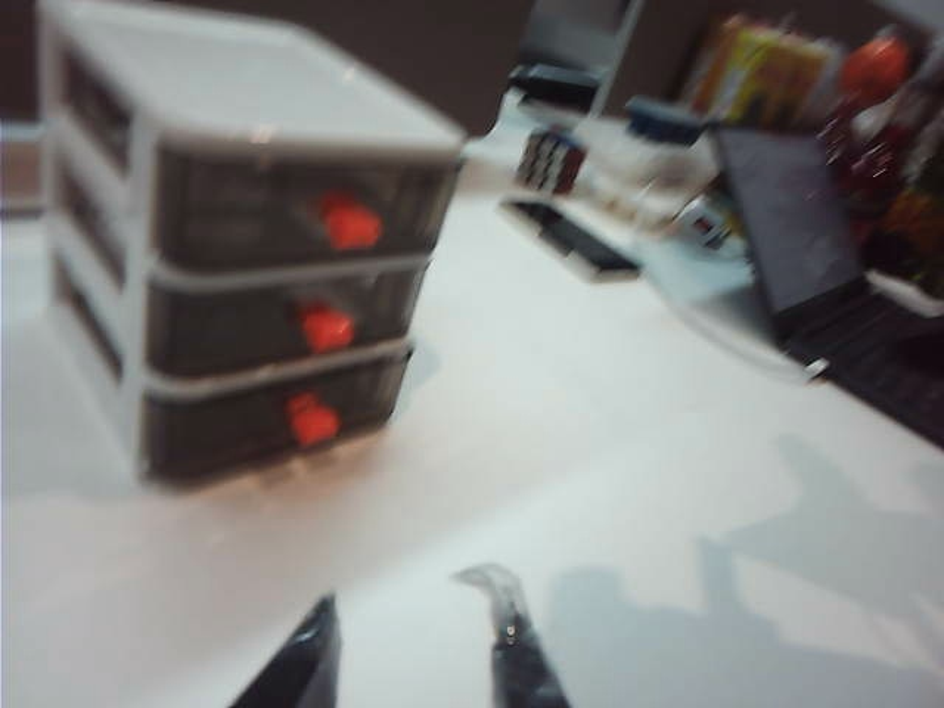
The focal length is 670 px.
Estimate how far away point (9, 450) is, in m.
0.296
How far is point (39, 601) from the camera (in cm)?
24.4
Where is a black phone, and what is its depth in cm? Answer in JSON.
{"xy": [571, 239], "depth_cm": 69.0}
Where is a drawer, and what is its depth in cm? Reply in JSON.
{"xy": [230, 213], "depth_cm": 24.8}
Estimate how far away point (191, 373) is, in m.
0.278
